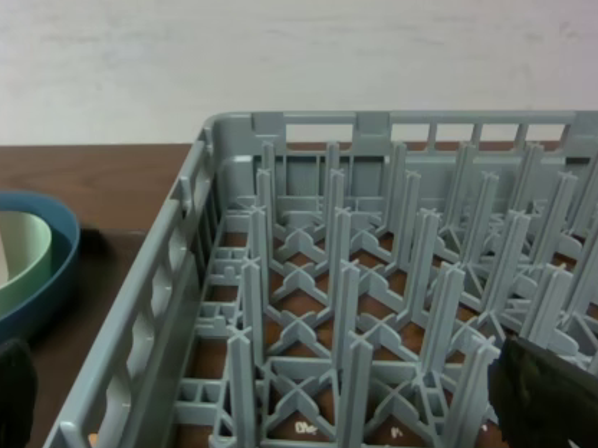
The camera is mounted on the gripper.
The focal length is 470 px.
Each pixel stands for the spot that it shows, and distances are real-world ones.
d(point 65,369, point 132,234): 16 cm
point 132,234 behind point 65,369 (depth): 13 cm
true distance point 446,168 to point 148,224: 28 cm
